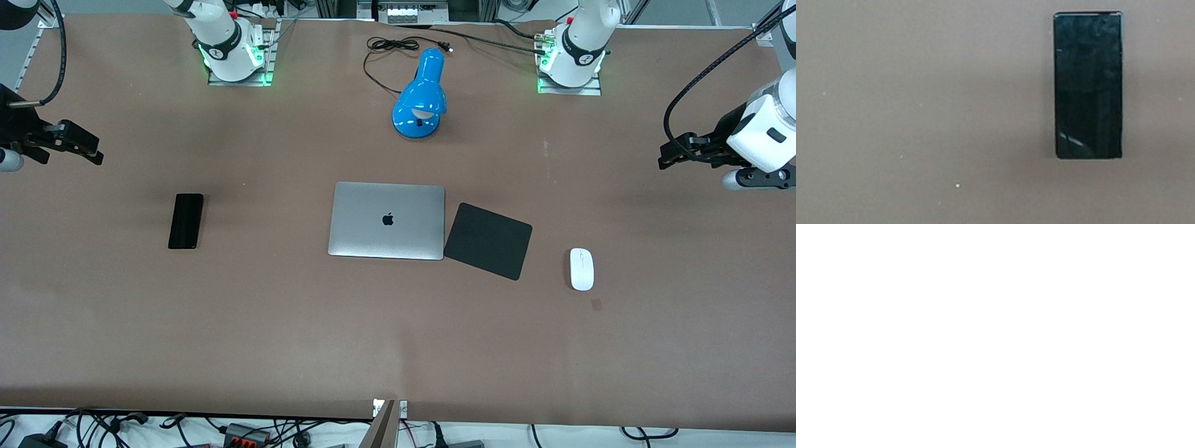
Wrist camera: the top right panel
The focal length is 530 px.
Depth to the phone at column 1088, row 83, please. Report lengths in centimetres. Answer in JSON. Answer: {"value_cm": 56.1}
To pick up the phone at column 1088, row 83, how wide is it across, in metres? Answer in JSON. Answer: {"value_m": 0.071}
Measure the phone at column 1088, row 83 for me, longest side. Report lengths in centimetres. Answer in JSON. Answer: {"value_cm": 15.5}
